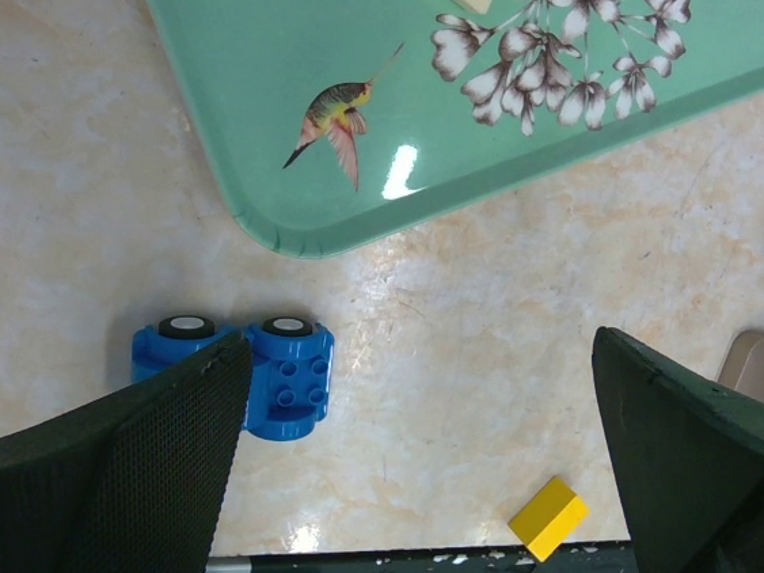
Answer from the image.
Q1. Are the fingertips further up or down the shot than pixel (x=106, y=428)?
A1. Up.

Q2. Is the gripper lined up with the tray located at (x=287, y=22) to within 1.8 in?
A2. No.

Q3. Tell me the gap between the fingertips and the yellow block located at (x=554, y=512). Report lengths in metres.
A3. 0.314

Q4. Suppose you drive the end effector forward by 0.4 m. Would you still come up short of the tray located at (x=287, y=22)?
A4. No.

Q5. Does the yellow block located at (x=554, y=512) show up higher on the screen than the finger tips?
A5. No.

